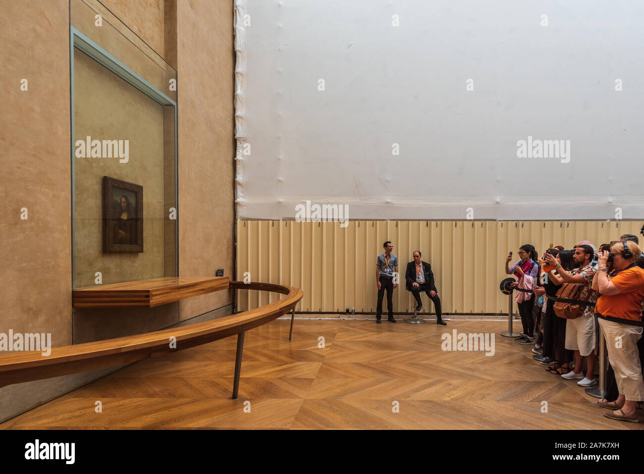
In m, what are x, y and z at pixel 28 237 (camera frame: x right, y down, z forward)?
(-2.60, 0.00, 3.49)

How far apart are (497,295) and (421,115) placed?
4.24 metres

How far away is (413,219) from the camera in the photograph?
8.62 metres

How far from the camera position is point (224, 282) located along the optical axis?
6.20 meters

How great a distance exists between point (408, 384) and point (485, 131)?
6.32 meters

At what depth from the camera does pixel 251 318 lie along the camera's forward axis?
3.84 meters

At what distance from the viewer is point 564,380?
4.43 meters

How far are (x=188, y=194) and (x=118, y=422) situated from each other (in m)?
4.11

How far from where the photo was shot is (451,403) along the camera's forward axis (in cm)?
377

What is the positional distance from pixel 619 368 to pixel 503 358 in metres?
2.02

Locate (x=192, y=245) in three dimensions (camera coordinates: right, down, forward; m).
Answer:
(-2.24, 0.15, 6.84)

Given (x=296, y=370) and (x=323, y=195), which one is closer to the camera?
(x=296, y=370)

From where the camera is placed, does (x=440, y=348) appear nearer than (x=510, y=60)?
Yes

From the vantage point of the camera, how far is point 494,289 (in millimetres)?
8461

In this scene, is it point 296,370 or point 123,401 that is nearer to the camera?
point 123,401

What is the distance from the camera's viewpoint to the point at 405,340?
649cm

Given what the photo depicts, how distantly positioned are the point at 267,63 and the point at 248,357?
648 centimetres

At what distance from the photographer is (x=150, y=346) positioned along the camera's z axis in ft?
9.71

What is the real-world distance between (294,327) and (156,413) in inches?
161

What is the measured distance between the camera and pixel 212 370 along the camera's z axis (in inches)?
190

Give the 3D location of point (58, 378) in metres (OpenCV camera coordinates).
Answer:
(-2.62, 1.41, 3.92)
